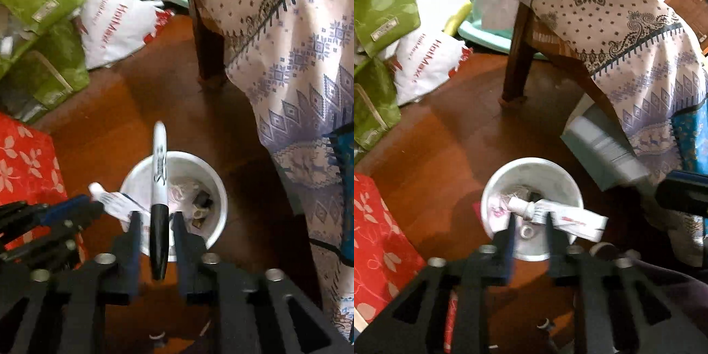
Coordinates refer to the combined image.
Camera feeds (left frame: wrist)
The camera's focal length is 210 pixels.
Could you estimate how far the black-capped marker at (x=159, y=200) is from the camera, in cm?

12.8 centimeters.

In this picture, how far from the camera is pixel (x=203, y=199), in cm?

50.0 centimeters.

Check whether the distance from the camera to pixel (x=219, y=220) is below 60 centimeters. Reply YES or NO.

YES.

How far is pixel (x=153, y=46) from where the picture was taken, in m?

0.633 meters.

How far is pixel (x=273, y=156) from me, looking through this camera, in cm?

21.4 centimeters.

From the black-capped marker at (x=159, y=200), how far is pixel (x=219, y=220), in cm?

22.6 centimeters.

